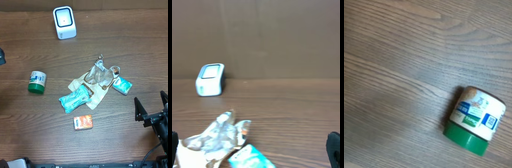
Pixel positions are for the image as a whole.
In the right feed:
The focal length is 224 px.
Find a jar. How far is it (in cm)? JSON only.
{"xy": [476, 118], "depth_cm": 30.8}
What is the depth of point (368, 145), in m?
0.359
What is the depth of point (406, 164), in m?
0.358
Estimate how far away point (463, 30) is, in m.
0.389
